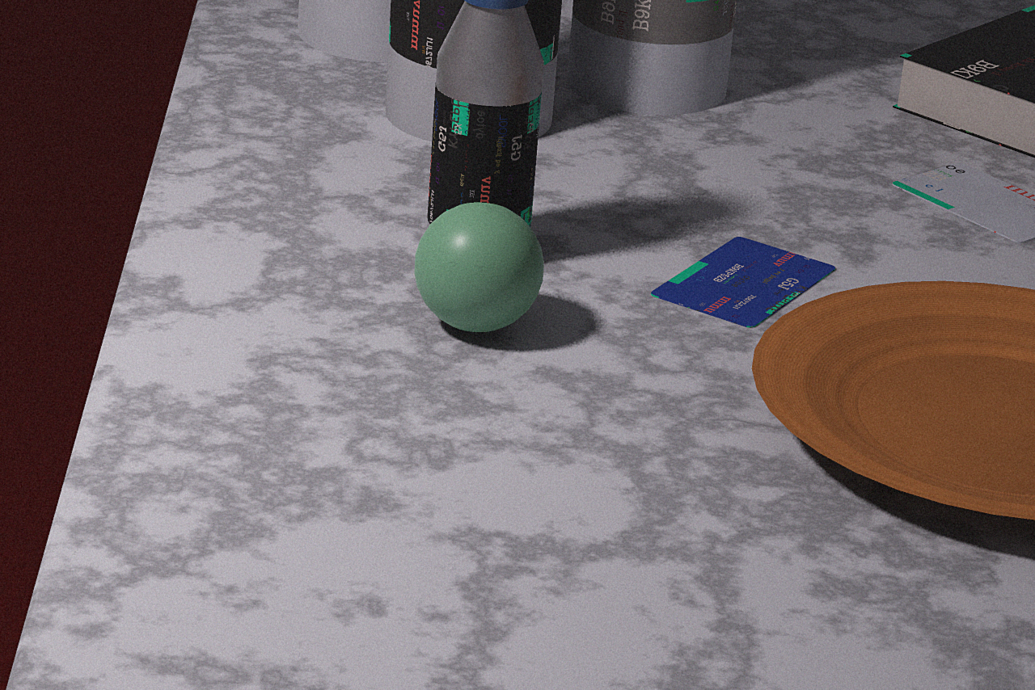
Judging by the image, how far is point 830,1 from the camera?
63.58 inches

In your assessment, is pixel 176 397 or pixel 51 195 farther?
pixel 51 195

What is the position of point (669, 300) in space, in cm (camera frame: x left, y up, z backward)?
(-6.9, 2.0, -121.4)

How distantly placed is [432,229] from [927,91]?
1.304 ft

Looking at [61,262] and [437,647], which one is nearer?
[437,647]

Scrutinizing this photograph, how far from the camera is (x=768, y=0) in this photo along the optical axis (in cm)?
160.8

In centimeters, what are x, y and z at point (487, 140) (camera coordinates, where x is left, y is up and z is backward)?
(1.3, 9.2, -120.1)

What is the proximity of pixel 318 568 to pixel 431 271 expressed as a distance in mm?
201

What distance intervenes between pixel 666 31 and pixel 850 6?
9.57 inches

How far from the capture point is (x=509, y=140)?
120.3cm

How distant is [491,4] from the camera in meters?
1.182

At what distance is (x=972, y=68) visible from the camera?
1436 millimetres

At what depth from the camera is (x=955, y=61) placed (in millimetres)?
1444

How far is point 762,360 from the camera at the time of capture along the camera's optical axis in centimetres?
112.6

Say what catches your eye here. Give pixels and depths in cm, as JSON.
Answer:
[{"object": "card", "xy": [977, 199], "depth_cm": 134.8}]

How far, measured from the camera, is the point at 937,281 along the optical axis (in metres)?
1.211

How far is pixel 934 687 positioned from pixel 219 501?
28.1cm

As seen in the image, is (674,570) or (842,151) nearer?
(674,570)
